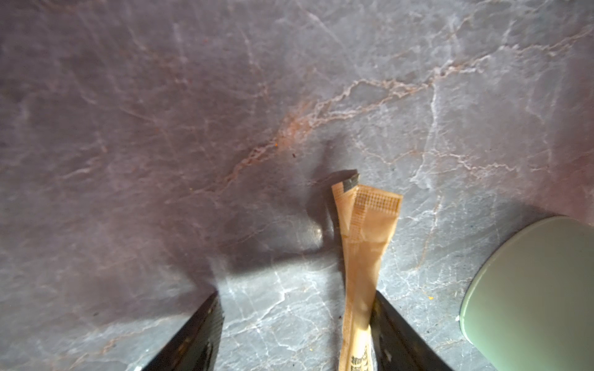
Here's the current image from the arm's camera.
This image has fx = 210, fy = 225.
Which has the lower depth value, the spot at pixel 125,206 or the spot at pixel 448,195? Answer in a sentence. Checking the spot at pixel 125,206 against the spot at pixel 448,195, the one with less depth is the spot at pixel 125,206.
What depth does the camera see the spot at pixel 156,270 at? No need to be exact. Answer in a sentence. The picture puts the spot at pixel 156,270 at a depth of 0.08 meters.
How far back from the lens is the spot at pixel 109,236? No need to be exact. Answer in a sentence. Measured from the camera, the spot at pixel 109,236 is 0.08 meters away.
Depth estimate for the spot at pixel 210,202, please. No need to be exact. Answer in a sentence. The estimated depth of the spot at pixel 210,202 from the camera is 0.08 meters.
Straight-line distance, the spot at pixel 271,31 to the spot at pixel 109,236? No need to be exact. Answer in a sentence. Measured in 3D, the distance from the spot at pixel 271,31 to the spot at pixel 109,236 is 0.09 meters.
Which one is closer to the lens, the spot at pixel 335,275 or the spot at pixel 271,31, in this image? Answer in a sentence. Comparing the spot at pixel 335,275 and the spot at pixel 271,31, the smaller distance from the camera belongs to the spot at pixel 271,31.
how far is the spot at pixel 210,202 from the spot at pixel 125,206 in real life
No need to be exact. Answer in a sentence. The 3D distance between the spot at pixel 125,206 and the spot at pixel 210,202 comes to 0.03 meters.
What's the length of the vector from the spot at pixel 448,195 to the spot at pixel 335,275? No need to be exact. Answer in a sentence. The distance from the spot at pixel 448,195 to the spot at pixel 335,275 is 0.07 meters.
